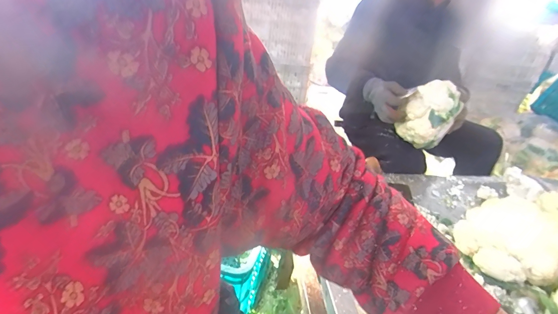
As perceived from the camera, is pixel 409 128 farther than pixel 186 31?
Yes

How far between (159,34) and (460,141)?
4.110 ft

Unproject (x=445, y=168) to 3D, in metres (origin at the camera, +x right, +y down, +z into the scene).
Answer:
(0.844, 0.057, 1.615)

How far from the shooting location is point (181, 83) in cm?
14.3

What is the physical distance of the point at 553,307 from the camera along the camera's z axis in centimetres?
49.0

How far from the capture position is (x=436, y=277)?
26.2 centimetres

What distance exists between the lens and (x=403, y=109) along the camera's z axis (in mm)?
917

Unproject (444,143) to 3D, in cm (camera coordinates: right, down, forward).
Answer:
(60.9, -4.9, 117.7)

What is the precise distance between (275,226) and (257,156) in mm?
69

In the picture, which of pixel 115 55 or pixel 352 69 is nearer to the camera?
pixel 115 55

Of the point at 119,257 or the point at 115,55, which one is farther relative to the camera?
the point at 119,257

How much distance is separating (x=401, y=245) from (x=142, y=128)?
0.23m

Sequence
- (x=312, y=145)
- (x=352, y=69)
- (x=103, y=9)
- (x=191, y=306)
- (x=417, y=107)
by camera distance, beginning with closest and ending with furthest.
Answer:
(x=103, y=9) < (x=191, y=306) < (x=312, y=145) < (x=417, y=107) < (x=352, y=69)

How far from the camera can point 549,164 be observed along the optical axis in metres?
1.32

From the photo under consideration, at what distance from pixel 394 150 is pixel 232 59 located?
99.3 centimetres

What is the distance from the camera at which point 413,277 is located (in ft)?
0.86

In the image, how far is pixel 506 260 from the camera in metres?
0.56

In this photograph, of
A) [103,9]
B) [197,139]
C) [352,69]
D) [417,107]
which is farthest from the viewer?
[352,69]

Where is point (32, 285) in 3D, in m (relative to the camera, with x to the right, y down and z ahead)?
(-0.099, 0.051, 0.127)

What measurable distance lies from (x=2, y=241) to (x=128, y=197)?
0.152ft

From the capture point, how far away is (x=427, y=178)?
92.3cm

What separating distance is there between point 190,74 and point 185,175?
0.152 ft

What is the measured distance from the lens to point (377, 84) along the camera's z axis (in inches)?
36.63
